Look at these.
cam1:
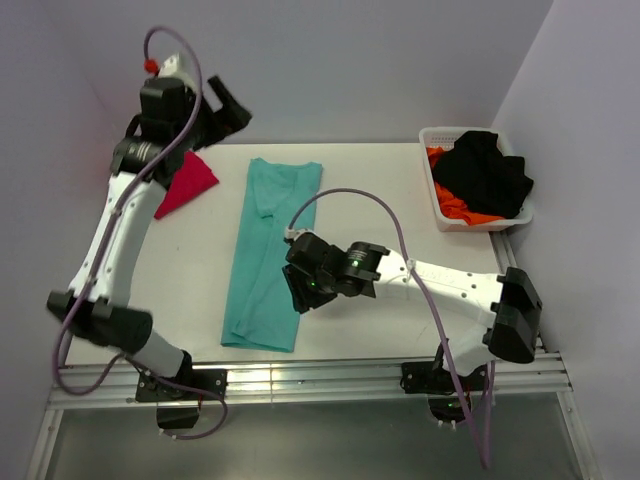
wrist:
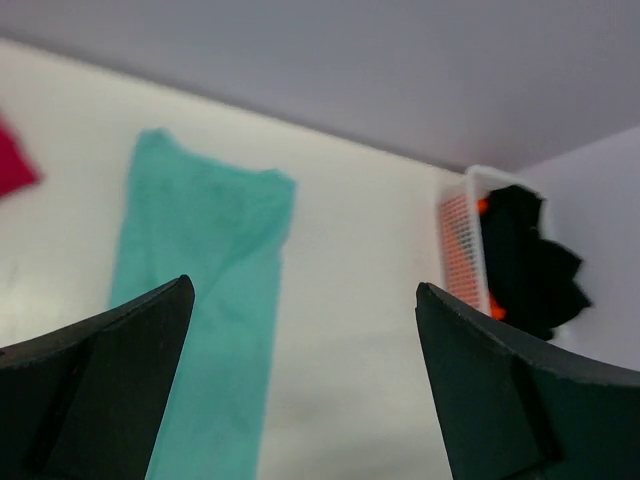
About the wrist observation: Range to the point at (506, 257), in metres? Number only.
0.724
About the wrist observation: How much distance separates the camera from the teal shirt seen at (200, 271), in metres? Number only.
0.503
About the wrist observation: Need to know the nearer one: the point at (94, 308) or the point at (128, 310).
point at (128, 310)
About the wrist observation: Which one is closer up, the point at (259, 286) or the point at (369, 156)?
point at (259, 286)
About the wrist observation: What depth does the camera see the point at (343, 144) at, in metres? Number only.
0.683
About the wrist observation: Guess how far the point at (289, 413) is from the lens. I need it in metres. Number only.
0.528
